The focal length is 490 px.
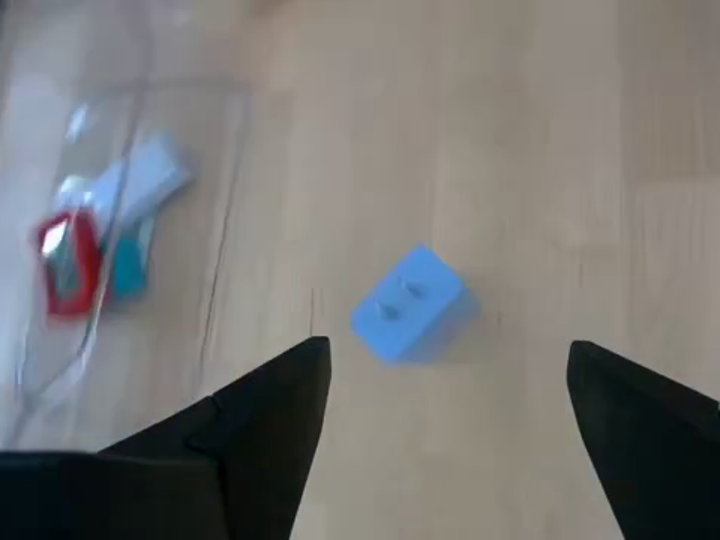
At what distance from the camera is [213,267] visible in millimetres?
309

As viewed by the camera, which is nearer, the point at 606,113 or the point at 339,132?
the point at 606,113

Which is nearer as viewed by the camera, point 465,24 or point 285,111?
point 465,24

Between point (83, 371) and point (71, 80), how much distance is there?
0.23m

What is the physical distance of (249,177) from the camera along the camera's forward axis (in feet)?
1.03

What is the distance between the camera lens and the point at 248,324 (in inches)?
11.45

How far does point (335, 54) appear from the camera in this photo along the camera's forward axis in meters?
0.31

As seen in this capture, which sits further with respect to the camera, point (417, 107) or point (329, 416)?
point (417, 107)

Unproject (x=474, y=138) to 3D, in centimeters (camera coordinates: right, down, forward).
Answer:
(6.4, -7.3, 26.5)

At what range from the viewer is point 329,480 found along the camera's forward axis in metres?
0.25

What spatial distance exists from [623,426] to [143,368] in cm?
29.5

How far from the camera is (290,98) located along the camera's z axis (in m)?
0.32

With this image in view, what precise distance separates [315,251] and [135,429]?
0.15 m

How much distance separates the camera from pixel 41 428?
0.33 meters

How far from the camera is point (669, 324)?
0.689ft

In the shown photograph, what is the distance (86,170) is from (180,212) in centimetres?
9.7

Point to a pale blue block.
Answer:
(413, 305)

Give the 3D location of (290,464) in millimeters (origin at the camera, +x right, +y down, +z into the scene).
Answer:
(-12, 33, 83)
